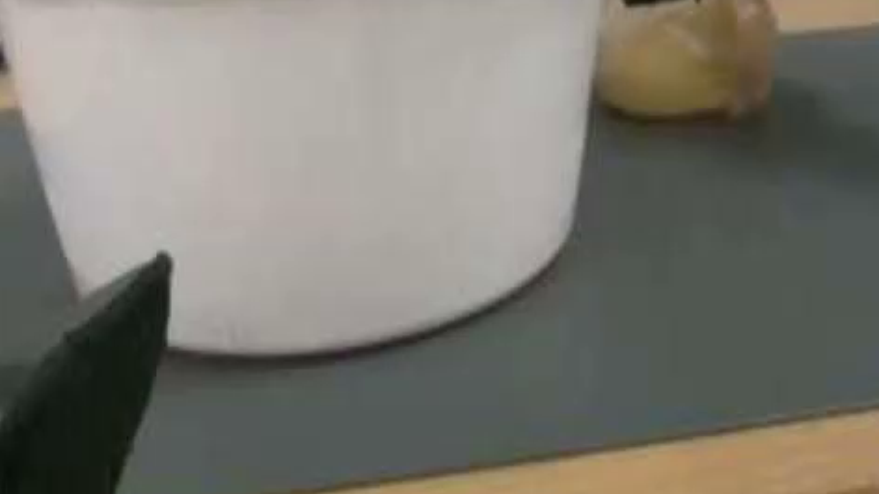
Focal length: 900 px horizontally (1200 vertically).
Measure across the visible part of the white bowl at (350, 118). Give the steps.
True size ≈ 17.9 cm
Opposite edges: (33, 148), (587, 96)
Size in pixels = √((587 - 33)² + (148 - 96)²) = 556 px
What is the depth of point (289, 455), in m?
0.253
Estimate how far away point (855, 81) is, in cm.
52.2
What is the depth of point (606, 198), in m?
0.390
